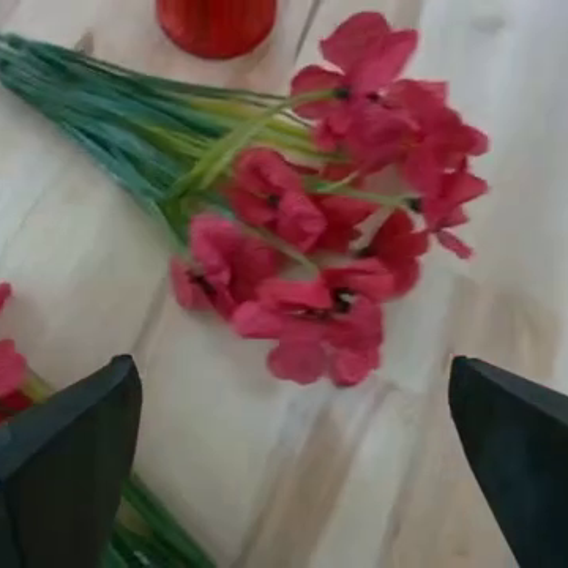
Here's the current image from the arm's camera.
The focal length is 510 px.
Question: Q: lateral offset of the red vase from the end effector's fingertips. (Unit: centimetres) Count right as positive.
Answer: -2.4

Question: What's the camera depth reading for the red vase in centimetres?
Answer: 19.9

